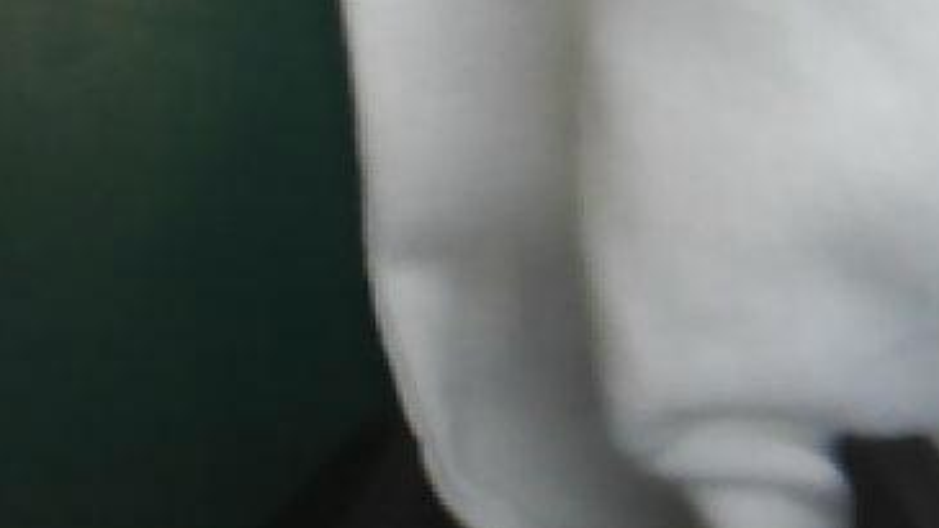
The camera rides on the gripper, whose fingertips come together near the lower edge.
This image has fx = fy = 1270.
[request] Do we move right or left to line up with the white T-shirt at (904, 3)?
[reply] Right for the white T-shirt at (904, 3).
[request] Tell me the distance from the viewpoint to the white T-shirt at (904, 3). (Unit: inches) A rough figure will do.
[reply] It's 4 inches away.
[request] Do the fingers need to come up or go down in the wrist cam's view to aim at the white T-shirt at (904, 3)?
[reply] Shift up, then it points at the white T-shirt at (904, 3).
